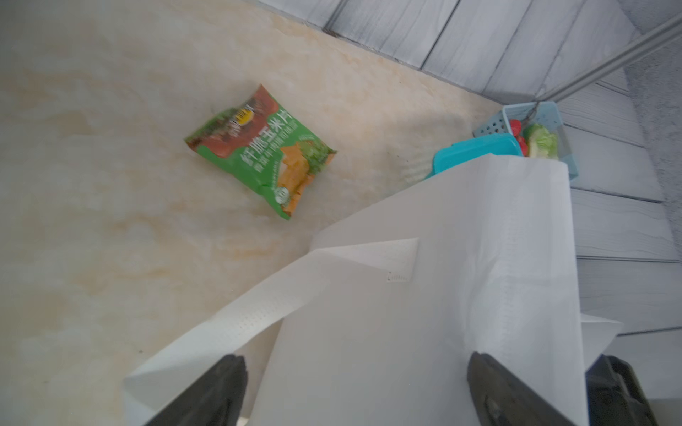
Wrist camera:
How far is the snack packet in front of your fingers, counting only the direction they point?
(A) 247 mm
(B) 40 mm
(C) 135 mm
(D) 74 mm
A
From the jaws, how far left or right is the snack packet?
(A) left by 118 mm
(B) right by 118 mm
A
